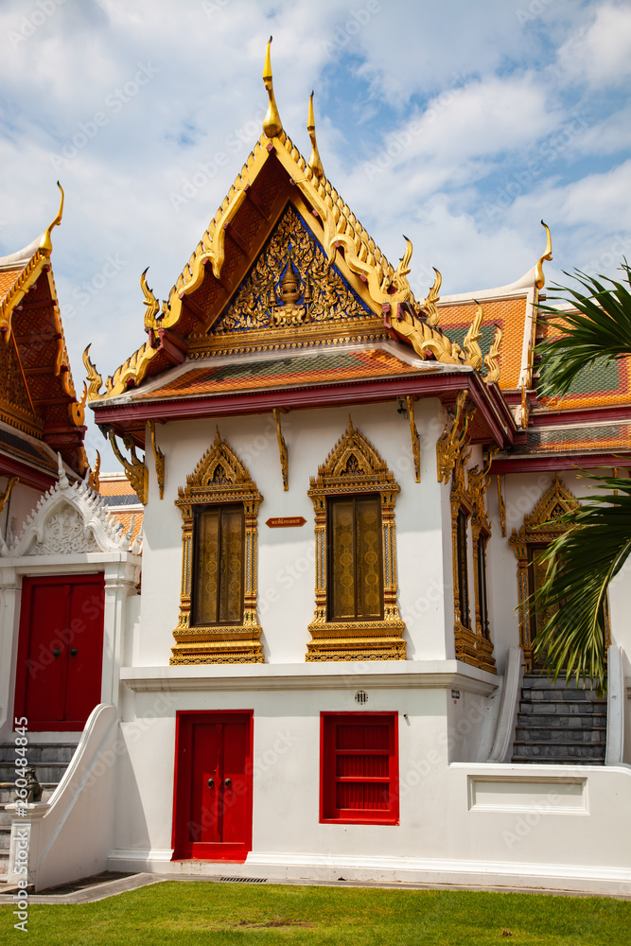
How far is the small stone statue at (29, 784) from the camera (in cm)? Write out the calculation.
Endpoints: (26, 766), (39, 801)
Physical size: about 37.3 cm
Size in pixels = sqrt((39 - 26)^2 + (801 - 766)^2) = 37 px
Focal length: about 1010 px
Distance = focal length * physical size / size in pixels = 1010 * 37.3 / 37 = 1018.2 cm
